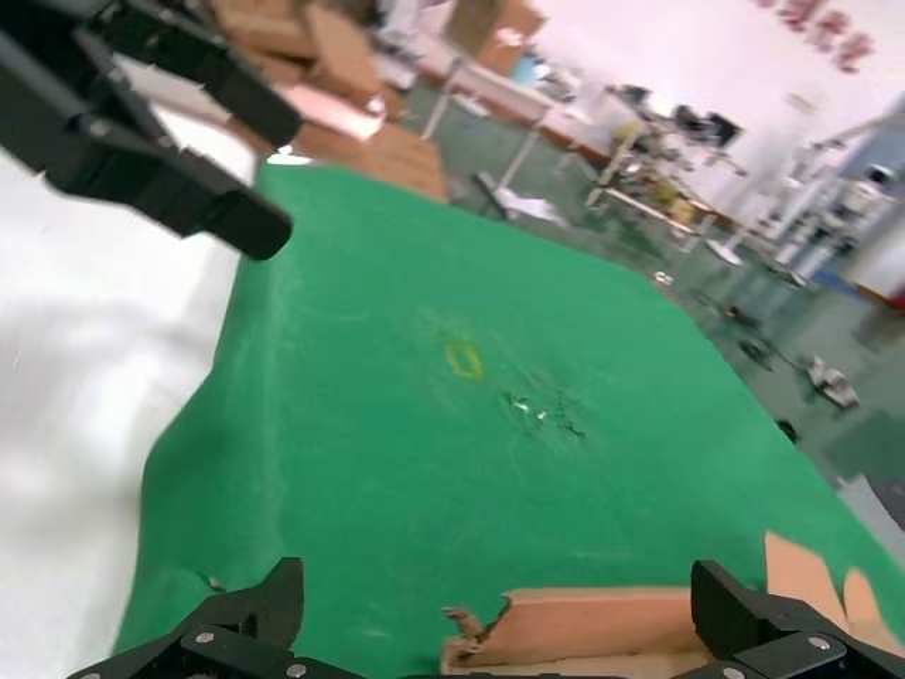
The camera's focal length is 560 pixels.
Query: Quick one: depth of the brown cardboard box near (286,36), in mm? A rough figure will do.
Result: 1532 millimetres
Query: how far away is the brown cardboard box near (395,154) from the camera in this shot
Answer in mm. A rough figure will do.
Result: 1824 millimetres
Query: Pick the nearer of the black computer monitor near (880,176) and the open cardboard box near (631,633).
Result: the open cardboard box
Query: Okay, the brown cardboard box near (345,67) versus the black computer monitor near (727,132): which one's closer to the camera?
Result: the brown cardboard box
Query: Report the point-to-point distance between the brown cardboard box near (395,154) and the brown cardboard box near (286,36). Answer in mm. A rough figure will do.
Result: 465 millimetres
